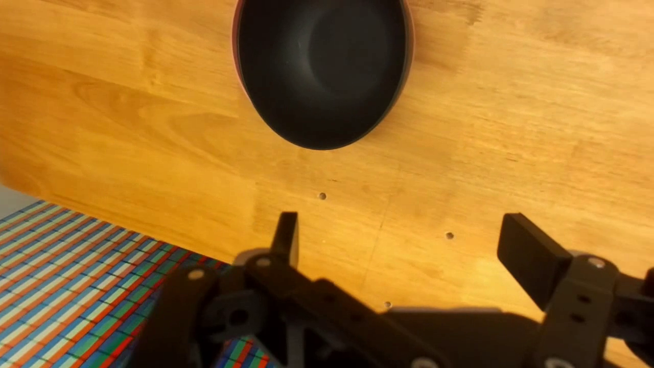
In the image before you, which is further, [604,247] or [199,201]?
[199,201]

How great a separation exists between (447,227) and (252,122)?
0.874 ft

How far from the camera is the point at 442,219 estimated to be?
444 millimetres

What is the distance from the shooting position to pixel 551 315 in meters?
0.085

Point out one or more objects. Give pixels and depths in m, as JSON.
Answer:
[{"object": "black bowl", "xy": [323, 74], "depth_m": 0.408}]

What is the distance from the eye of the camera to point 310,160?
458 millimetres

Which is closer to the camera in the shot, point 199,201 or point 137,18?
point 137,18

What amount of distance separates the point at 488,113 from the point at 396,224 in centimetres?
16.5

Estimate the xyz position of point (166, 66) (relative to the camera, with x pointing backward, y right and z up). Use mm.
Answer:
(-457, -198, 145)

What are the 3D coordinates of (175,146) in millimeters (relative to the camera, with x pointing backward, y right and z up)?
(-498, -204, 52)

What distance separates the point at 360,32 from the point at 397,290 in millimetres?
323

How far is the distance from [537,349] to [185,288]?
8.4 centimetres

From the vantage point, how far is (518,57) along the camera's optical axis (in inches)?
14.12

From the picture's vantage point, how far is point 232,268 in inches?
4.75

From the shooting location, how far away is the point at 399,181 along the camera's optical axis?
0.440 meters

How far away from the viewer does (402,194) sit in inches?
17.54

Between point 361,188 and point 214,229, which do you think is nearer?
point 361,188

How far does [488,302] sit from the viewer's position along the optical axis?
1.543 ft
